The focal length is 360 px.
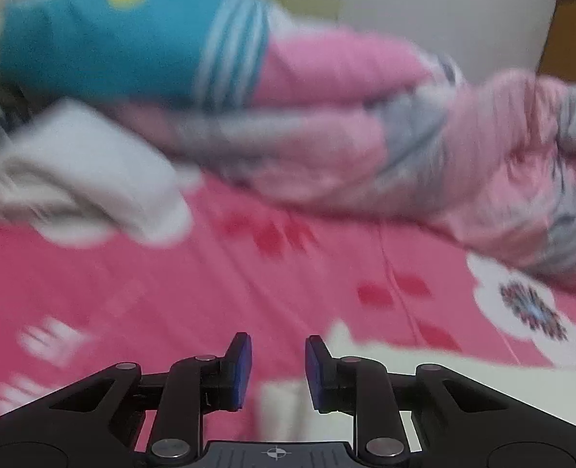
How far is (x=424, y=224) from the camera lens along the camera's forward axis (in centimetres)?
54.0

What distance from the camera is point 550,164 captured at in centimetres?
58.9

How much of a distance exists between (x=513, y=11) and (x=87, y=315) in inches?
123.38

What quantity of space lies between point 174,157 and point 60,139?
0.584 feet

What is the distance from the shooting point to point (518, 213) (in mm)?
506

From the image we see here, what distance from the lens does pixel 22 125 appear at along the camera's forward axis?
1.400 feet

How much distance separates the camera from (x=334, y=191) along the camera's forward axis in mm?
464

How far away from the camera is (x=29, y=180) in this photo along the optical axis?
289mm

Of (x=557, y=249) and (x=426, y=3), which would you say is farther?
(x=426, y=3)

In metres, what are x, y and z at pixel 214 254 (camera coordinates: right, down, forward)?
(-0.072, 0.019, 0.348)

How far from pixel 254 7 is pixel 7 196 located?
18.38 inches

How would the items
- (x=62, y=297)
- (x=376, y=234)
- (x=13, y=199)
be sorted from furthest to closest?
(x=376, y=234) → (x=13, y=199) → (x=62, y=297)

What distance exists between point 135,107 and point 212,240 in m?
0.23

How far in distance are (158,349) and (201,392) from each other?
0.16 m

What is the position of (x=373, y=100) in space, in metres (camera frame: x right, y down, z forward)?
(0.136, -0.214, 0.542)

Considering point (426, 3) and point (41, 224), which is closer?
point (41, 224)

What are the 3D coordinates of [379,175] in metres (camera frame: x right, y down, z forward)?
(0.122, -0.079, 0.469)

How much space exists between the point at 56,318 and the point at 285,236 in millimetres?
268

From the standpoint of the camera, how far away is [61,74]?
406 millimetres

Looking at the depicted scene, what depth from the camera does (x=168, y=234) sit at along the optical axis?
1.163 feet

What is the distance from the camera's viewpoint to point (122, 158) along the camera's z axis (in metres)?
0.37

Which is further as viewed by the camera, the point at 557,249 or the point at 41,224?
the point at 557,249

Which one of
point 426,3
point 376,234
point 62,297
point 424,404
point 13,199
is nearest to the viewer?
point 424,404
